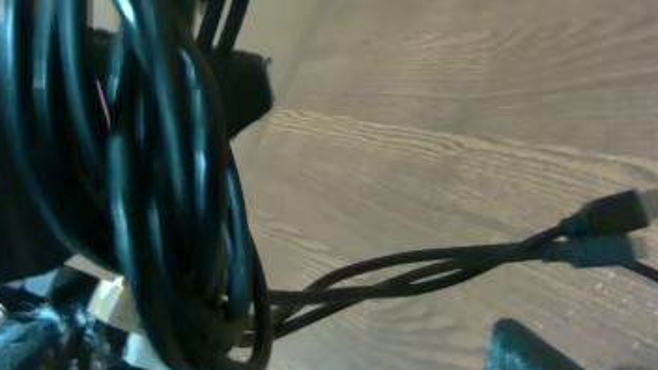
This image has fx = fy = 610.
From the camera's point of view, is the point at (630,142) more than 80 centimetres away?
no

Along the viewing direction, how far away is the point at (541,359)? Tell me briefly.
8 centimetres.

I need to know if the point at (191,167) is closer than 6 centimetres to the camera.
no

Nearer to camera: the point at (539,202), or the point at (621,299)? Answer in a sentence.
The point at (621,299) is nearer.

How far away does the point at (554,279) sit from the point where this was shot? Tell me briefly.
Estimated at 45 centimetres.

The point at (643,174) — depth? Tell me briefly.
Estimated at 43 centimetres.

